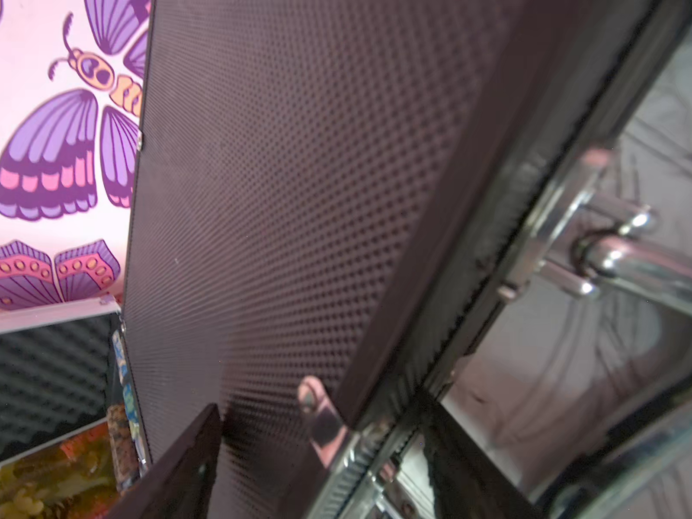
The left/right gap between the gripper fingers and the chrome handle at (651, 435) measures 7.6 cm to the right.
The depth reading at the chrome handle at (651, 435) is 6.8 cm.
